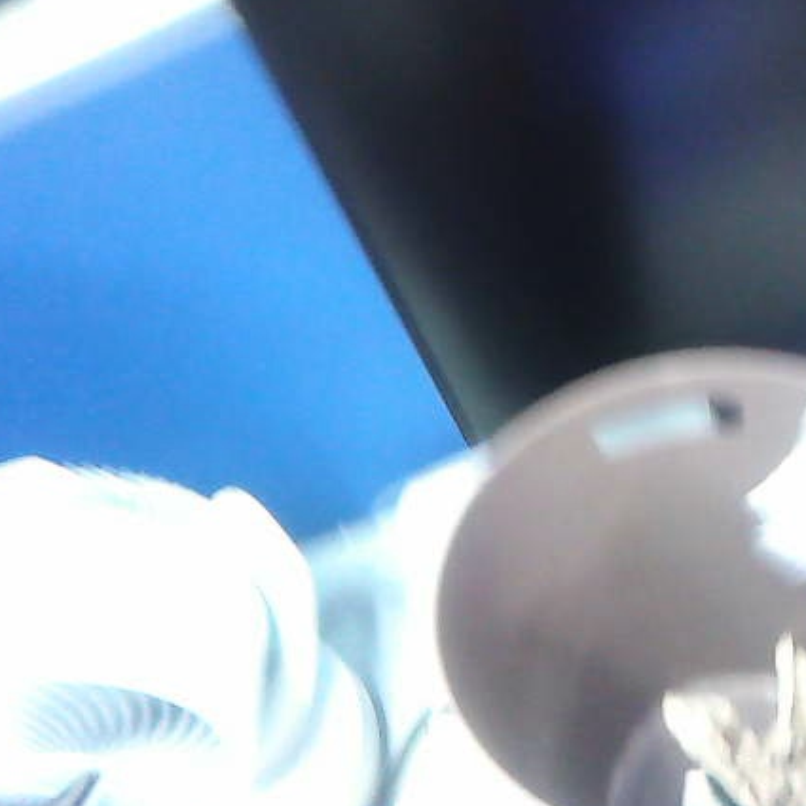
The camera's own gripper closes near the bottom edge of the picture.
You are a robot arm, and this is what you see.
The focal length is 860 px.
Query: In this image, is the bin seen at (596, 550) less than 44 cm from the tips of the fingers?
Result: yes
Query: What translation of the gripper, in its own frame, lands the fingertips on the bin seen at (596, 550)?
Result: right by 6.6 cm, down by 18.1 cm, forward by 28.8 cm
